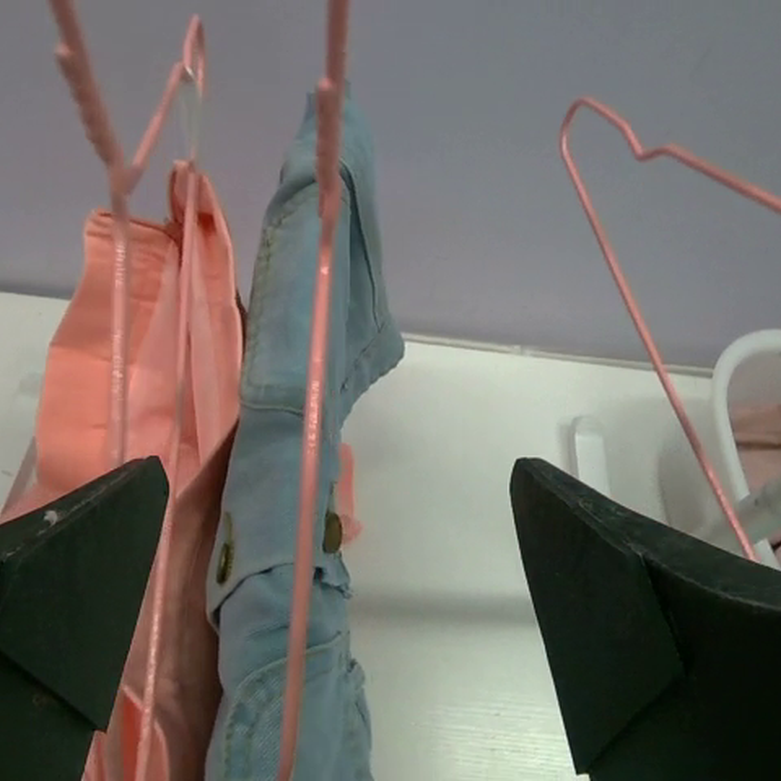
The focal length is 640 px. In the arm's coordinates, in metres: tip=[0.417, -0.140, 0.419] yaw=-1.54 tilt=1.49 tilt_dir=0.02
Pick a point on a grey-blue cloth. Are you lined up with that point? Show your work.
Grey-blue cloth: at (251, 568)
Where the gripper would land if lowered straight down: (312, 598)
Gap right in the image ≈ -0.023 m
Gap up in the image ≈ 0.010 m
Image right, in the arm's axes = (cos(yaw), sin(yaw)) = (cos(-1.54), sin(-1.54)) = (0.031, -1.000)
Image up, in the arm's axes = (-sin(yaw), cos(yaw)) = (1.000, 0.031)
Move = gap right · image right + gap up · image up = -0.023 · (0.031, -1.000) + 0.010 · (1.000, 0.031) = (0.009, 0.023) m
New position = tip + move = (0.417, -0.140) + (0.009, 0.023) = (0.426, -0.117) m
Length of the move = √(0.009² + 0.023²) = 0.025 m
Lined up (within 0.02 m)? 0.025 ≥ 0.02, so no
